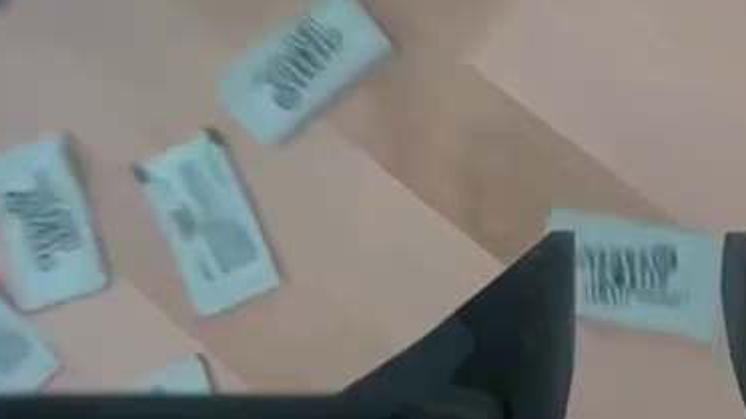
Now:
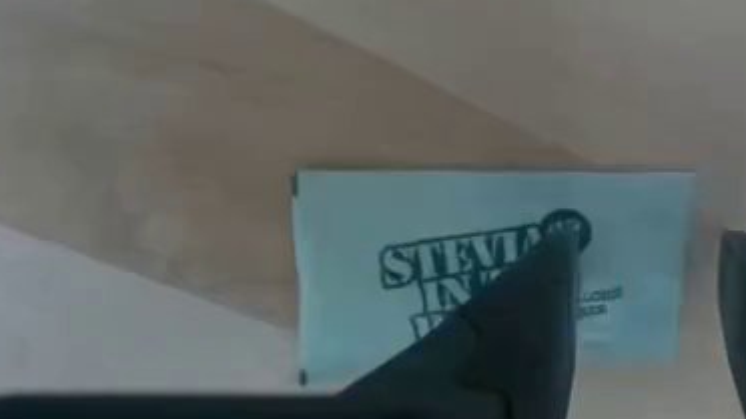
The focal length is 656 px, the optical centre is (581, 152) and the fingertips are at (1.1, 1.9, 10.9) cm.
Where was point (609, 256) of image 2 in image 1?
[683, 274]
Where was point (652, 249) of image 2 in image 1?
[705, 273]
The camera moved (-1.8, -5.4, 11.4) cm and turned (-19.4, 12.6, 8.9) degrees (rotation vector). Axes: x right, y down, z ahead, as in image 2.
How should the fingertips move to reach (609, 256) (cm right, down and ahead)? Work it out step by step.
Same point in image 1: (683, 274)
Lens distortion: small
Without the rotation = (683, 274) rotated by (19.4, -12.6, -8.9) degrees = (537, 44)
Shift in y = 44 - 256 = -212 px
Pixels from centre = 44 - 152 = -108 px
Depth = (focal length × move down - pixels from centre × move ahead) / shift = (656 × (-5.4) - (-108) × 11.4) / (-212) = (-3542.4 - (-1231.2)) / (-212) = -2311.2 / (-212) = 10.9 cm
Right of the camera = (x - centre x) × depth / focal length = (609 - 581) × 10.9 / 656 = 0.5 cm
Down from the camera = (y - centre y) × depth / focal length = (256 - 152) × 10.9 / 656 = 1.7 cm
From the fingertips = (right, down, depth) - fingertips = (0.5, 1.7, 10.9) - (1.1, 1.9, 10.9) = (-0.6, -0.2, 0.0) cm
Between the fingers? yes
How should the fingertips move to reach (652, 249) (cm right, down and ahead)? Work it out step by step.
Same point in image 1: (705, 273)
Lens distortion: small
Without the rotation = (705, 273) rotated by (19.4, -12.6, -8.9) degrees = (558, 39)
Shift in y = 39 - 249 = -210 px
Pixels from centre = 39 - 152 = -113 px
Depth = (focal length × move down - pixels from centre × move ahead) / shift = (656 × (-5.4) - (-113) × 11.4) / (-210) = (-3542.4 - (-1288.2)) / (-210) = -2254.2 / (-210) = 10.7 cm
Right of the camera = (x - centre x) × depth / focal length = (652 - 581) × 10.7 / 656 = 1.2 cm
Down from the camera = (y - centre y) × depth / focal length = (249 - 152) × 10.7 / 656 = 1.6 cm
From the fingertips = (right, down, depth) - fingertips = (1.2, 1.6, 10.7) - (1.1, 1.9, 10.9) = (0.1, -0.3, -0.2) cm
Between the fingers? yes
